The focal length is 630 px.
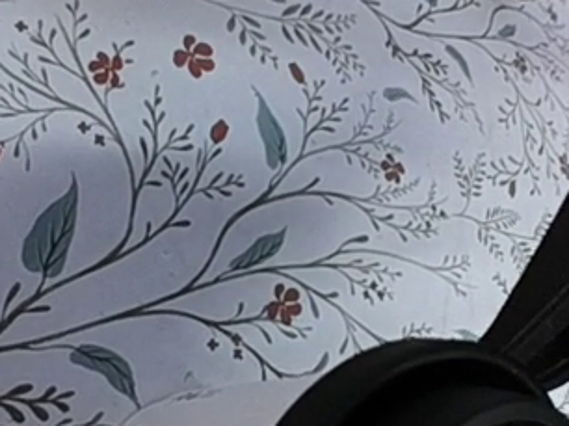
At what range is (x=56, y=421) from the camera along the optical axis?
0.169m

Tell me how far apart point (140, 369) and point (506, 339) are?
4.32 inches

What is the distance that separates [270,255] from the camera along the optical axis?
0.751 ft

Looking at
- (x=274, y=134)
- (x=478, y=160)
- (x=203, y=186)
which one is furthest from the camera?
(x=478, y=160)

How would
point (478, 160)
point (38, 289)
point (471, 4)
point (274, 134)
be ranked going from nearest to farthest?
point (38, 289) < point (274, 134) < point (478, 160) < point (471, 4)

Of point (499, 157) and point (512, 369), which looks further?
point (499, 157)

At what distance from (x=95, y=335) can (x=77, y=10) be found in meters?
0.106

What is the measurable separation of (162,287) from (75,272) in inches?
1.18

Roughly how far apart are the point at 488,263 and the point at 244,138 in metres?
0.154

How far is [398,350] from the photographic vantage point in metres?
0.103

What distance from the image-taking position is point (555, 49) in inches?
16.64

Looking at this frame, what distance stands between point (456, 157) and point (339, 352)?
5.06 inches

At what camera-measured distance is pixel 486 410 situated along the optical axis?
93 millimetres

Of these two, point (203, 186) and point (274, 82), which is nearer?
point (203, 186)

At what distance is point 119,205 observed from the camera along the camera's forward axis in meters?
0.197

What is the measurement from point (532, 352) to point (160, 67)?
0.497 feet

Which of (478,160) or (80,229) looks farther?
(478,160)

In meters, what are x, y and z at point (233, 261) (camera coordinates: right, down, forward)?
(-0.018, 0.017, 0.219)

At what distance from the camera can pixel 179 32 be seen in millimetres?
223

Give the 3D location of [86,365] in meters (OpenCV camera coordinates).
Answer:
(-0.059, 0.044, 0.179)

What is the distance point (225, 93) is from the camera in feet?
0.758

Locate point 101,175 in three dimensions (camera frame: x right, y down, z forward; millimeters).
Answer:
(-58, -12, 194)

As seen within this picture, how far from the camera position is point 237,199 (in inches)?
8.87
